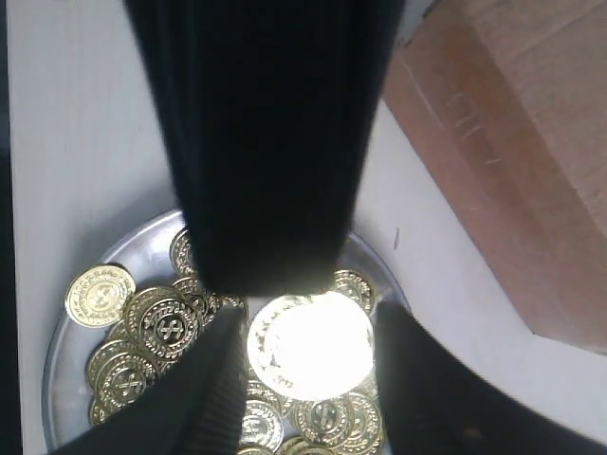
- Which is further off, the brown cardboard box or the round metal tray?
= round metal tray
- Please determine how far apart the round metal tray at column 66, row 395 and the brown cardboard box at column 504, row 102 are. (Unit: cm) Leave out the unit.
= 25.9
